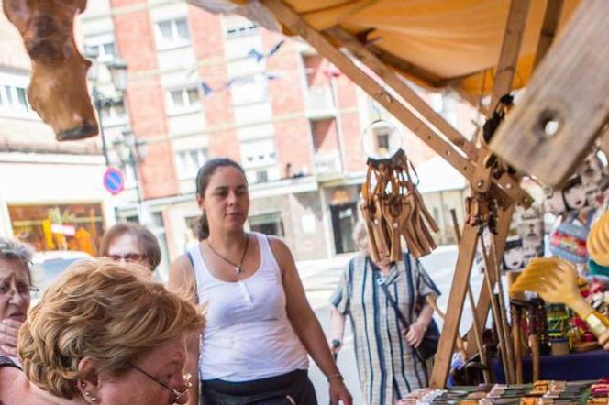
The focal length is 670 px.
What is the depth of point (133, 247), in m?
2.531
